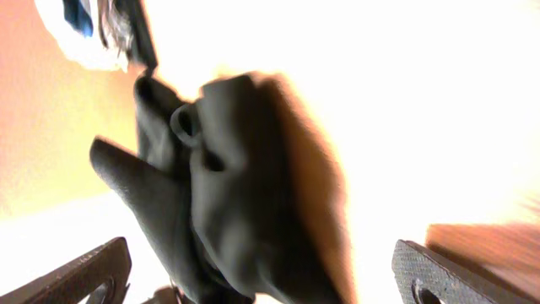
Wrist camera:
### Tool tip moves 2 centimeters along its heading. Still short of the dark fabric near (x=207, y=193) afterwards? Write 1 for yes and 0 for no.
1

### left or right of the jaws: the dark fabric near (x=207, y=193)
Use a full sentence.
Compared with the jaws, the dark fabric near (x=207, y=193) is off to the left.

